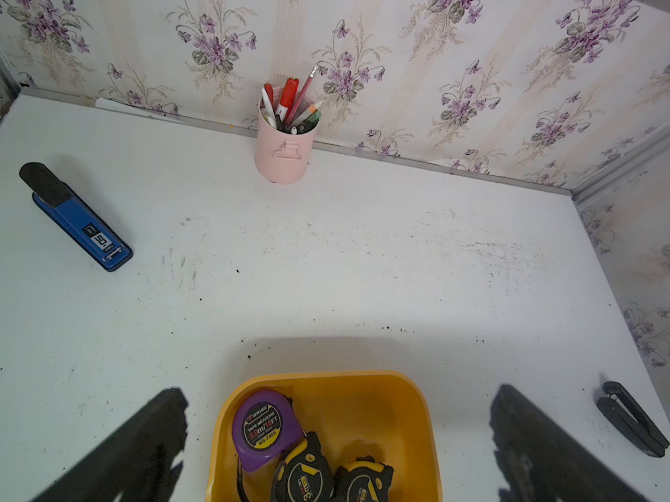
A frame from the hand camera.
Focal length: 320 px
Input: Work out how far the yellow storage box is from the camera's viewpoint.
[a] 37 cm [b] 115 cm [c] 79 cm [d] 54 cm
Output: [a]
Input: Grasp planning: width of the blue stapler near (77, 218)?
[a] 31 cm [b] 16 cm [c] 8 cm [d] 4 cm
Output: [d]
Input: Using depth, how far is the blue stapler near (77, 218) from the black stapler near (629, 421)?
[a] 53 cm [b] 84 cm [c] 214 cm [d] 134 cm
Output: [b]
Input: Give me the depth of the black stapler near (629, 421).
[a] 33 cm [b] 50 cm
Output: [b]
